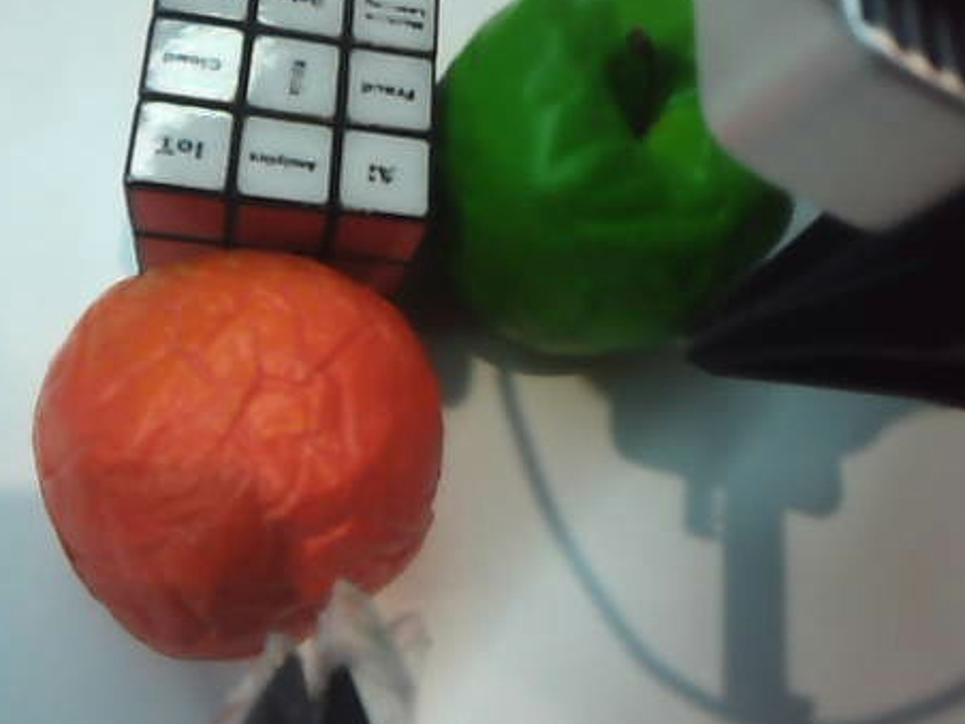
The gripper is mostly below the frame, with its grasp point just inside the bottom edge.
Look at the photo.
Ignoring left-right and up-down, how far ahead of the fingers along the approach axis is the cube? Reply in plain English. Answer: The approach-axis offset between the TCP and the cube is 11.4 cm.
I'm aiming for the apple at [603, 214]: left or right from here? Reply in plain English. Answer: Relative to my fingers, the apple at [603, 214] is on my right.
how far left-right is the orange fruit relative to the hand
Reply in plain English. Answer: The side offset from the fingertips to the orange fruit works out to 1.6 cm to the left.
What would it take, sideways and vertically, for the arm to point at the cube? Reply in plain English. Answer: You point straight at the cube after moving 1.4 cm to the left and 2.4 cm up.
